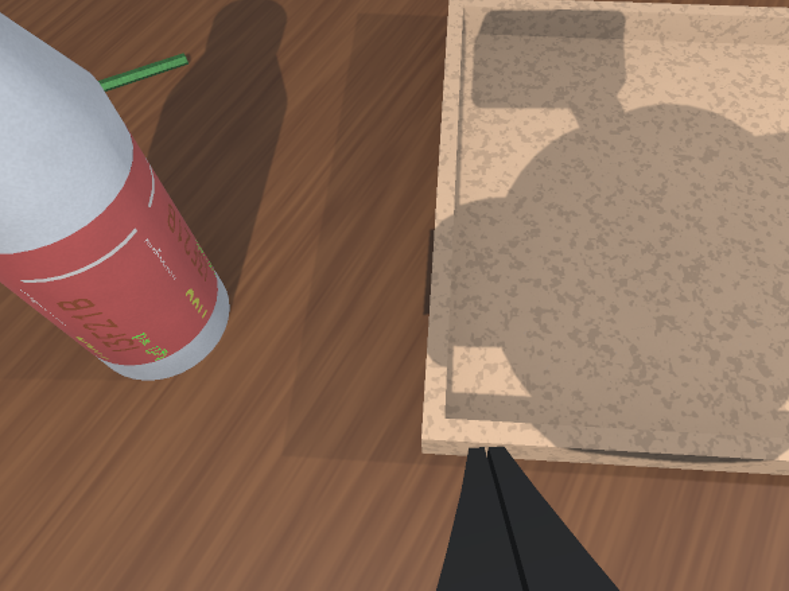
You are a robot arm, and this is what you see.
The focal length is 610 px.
In the direction the fingers point, how far is the tray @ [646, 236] ahead of the jaws? (Unit: centimetres) around 14.7 cm
Which direction along the image's vertical axis must the gripper shift to point at the tray? up
Is the bottle beyond where the jaws end up after a 4 cm advance along their pointing direction? yes
Which side of the fingers is the tray on, and how far over? (Unit: centimetres) right 8.1 cm
